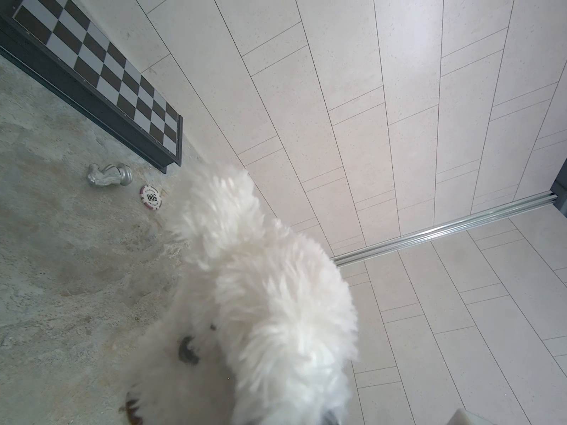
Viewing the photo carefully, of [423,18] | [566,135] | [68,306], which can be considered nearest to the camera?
[68,306]

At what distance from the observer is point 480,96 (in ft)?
1.85

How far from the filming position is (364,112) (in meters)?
0.59

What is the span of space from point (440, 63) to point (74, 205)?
69.5cm

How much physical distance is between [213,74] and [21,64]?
0.978 feet

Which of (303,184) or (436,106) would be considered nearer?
(436,106)

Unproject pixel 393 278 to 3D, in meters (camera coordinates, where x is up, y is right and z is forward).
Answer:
(-0.229, 0.401, 0.845)

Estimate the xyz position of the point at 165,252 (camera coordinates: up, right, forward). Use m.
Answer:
(-0.064, -0.195, 0.397)

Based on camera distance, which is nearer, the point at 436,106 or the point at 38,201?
the point at 38,201

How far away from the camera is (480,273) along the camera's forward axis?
741 millimetres

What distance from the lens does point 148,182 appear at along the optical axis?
1.362 feet

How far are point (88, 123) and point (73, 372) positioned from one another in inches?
11.72

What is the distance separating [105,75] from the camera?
356 mm

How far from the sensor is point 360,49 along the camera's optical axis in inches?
19.73

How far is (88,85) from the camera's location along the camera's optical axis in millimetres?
326

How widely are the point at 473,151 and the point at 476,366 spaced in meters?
0.56

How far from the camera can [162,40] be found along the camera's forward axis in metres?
0.48

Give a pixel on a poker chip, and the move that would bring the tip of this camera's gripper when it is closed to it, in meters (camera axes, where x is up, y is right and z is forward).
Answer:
(151, 197), offset (0.079, -0.223, 0.315)
